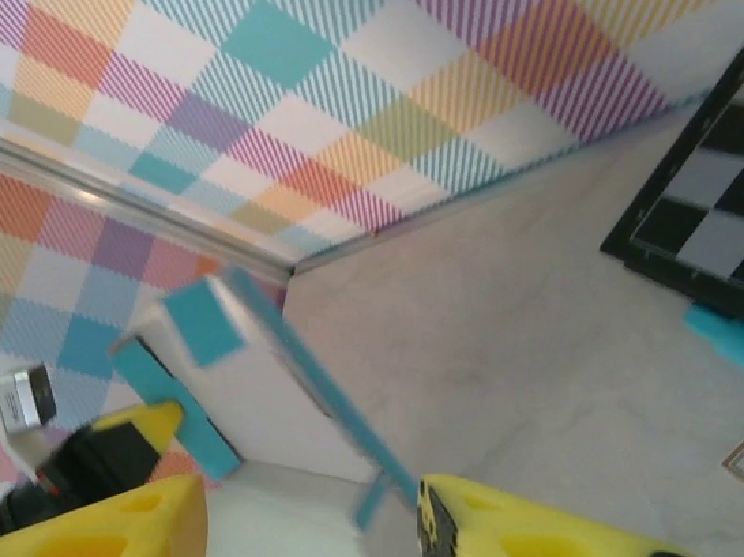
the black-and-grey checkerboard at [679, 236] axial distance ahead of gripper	311 mm
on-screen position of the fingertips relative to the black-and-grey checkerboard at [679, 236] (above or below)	below
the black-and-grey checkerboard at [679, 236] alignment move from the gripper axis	right by 280 mm, then down by 60 mm
